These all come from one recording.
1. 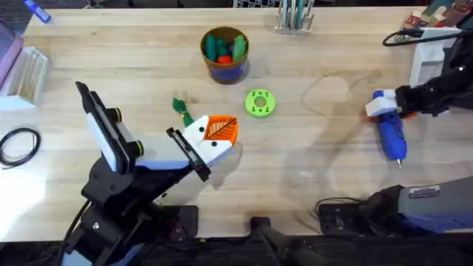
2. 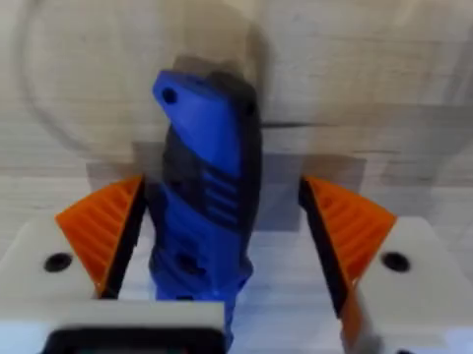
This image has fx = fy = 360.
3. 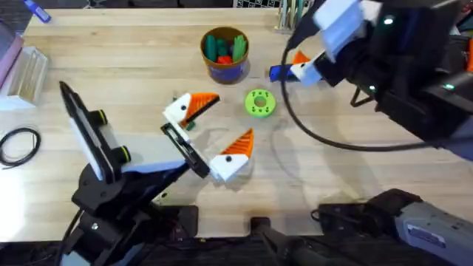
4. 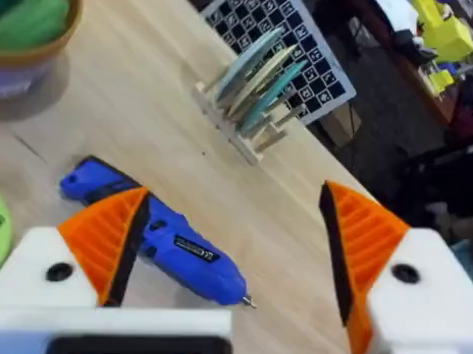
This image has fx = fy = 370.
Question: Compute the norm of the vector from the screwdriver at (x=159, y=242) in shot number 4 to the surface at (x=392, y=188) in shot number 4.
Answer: 232.5 centimeters

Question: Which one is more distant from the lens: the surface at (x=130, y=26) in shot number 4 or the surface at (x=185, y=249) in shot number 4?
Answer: the surface at (x=130, y=26) in shot number 4

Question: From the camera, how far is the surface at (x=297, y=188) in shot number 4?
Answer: 53.3 centimeters

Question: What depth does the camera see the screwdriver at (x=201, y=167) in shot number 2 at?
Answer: 15.8 centimeters

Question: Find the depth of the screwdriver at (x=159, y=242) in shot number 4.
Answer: 33.7 centimeters

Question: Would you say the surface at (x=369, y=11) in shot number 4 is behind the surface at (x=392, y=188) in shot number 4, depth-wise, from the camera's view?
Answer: no

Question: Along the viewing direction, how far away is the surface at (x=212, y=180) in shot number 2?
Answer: 15.9 centimeters

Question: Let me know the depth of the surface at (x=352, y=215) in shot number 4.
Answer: 15.5 centimeters

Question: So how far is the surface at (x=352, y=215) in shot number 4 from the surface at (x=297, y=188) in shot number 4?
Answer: 38.1 centimeters

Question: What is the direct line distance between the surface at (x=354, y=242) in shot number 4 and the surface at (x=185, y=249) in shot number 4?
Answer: 22.8 centimeters

